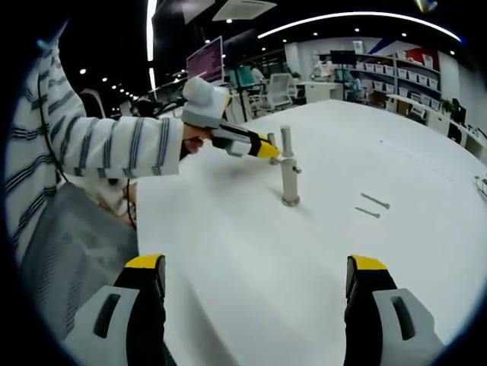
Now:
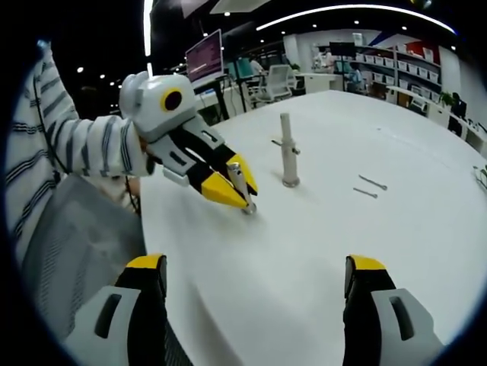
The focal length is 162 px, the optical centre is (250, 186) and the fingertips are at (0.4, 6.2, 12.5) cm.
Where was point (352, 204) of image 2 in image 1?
[353, 224]
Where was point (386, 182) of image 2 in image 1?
[389, 200]
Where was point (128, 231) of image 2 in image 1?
[123, 243]
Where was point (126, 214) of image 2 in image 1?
[120, 226]
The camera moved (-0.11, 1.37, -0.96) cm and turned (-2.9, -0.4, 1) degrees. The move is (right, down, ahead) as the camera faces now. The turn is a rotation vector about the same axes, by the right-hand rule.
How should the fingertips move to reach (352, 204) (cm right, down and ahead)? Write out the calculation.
In image 1: (353, 224)
Lens distortion: too large to triangulate
Depth: about 18.2 cm
Right of the camera: about 13.3 cm
Down from the camera: about 2.3 cm
Offset = (right, down, depth) - fingertips = (13.3, 2.3, 18.2) - (0.4, 6.2, 12.5) = (12.9, -3.9, 5.7) cm
Between the fingers? no
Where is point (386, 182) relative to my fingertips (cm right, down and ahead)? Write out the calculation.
In image 1: (389, 200)
Lens distortion: too large to triangulate
Depth: about 19.2 cm
Right of the camera: about 22.0 cm
Down from the camera: about -0.7 cm
Offset = (right, down, depth) - fingertips = (22.0, -0.7, 19.2) - (0.4, 6.2, 12.5) = (21.6, -6.9, 6.7) cm
Between the fingers? no
